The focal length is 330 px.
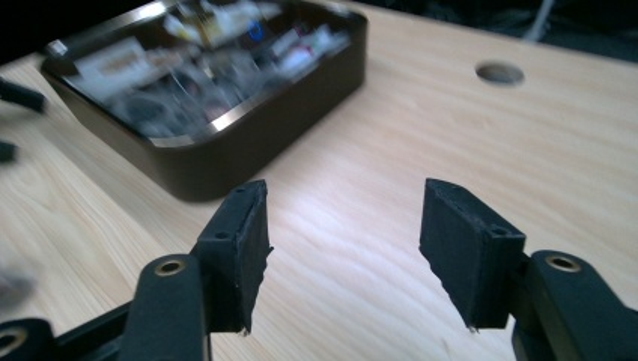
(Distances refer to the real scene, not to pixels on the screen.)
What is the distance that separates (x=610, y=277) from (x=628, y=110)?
0.194 metres

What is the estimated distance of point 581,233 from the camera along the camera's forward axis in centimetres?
22.2

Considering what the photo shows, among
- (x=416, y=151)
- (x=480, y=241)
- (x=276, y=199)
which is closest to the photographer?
(x=480, y=241)

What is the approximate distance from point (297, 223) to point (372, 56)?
0.253 meters

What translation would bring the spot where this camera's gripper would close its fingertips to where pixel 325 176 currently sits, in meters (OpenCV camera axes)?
(-0.003, -0.009, 0.162)

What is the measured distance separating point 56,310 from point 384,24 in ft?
1.541

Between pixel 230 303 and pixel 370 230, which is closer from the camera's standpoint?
pixel 230 303

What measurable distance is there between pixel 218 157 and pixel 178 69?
0.122 m

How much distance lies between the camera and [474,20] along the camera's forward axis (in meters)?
1.703

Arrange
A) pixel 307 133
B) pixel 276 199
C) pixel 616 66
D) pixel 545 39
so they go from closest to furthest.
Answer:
pixel 276 199
pixel 307 133
pixel 616 66
pixel 545 39

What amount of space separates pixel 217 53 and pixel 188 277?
303 mm

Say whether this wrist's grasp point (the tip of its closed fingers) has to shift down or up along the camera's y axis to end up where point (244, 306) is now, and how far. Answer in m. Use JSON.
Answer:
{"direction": "down", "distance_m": 0.021}

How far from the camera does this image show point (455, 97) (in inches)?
13.13

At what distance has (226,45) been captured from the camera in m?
0.341

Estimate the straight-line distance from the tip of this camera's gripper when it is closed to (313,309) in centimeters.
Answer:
11.7

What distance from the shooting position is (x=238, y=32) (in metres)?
0.351

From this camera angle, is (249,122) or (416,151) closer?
(249,122)

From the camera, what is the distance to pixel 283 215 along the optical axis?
0.821 ft

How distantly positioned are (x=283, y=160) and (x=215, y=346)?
0.155m

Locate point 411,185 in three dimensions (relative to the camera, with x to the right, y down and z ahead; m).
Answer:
(0.074, 0.004, 0.261)

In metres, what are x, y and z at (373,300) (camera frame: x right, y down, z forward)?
(0.035, 0.075, 0.203)

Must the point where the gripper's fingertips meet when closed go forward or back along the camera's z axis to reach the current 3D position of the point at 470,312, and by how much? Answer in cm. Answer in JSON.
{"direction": "back", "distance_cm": 3.9}

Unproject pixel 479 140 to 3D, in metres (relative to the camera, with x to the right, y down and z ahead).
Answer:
(0.143, -0.035, 0.289)

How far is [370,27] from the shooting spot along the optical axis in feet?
1.482

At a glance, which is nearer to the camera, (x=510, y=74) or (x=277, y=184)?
(x=277, y=184)

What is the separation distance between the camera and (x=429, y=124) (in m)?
0.309

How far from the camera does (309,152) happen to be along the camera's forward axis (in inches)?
11.61
